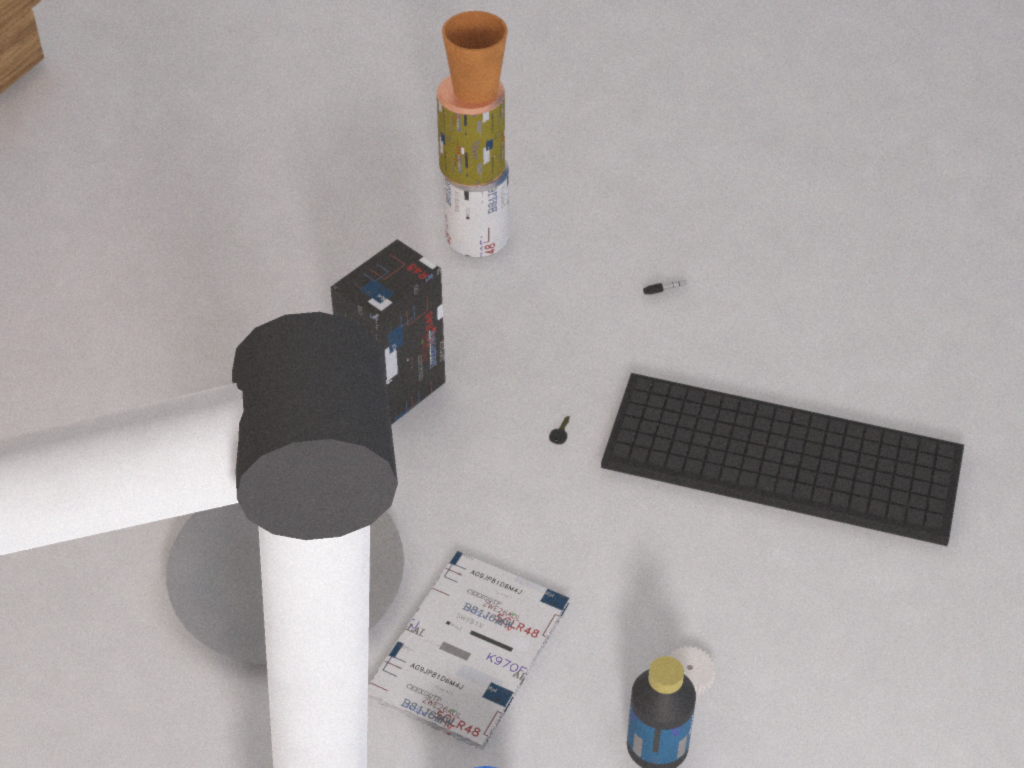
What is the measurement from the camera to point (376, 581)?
1.733 m

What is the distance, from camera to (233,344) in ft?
6.433

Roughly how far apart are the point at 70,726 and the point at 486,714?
0.384m

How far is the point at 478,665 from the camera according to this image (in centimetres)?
167.1

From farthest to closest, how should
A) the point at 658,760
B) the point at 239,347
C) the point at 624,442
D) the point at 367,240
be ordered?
the point at 367,240
the point at 624,442
the point at 658,760
the point at 239,347

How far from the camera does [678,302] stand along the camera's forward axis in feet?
6.581

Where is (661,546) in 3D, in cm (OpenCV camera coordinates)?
(15.0, 16.3, 177.7)

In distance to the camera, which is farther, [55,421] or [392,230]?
[392,230]

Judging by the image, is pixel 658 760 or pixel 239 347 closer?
pixel 239 347

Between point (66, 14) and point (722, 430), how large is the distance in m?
1.099

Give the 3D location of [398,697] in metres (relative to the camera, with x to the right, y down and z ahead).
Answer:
(-0.105, 0.291, 1.648)

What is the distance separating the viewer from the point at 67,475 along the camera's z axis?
3.474ft

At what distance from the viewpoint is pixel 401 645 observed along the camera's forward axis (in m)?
1.686

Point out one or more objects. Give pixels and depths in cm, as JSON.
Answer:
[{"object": "plug", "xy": [662, 287], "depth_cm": 200.9}, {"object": "bottle", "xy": [661, 715], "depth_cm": 154.2}]

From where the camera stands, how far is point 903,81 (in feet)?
7.452

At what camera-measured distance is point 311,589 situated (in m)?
1.126

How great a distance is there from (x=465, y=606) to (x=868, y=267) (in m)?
0.661

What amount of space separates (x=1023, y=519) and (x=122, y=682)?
90.7 cm
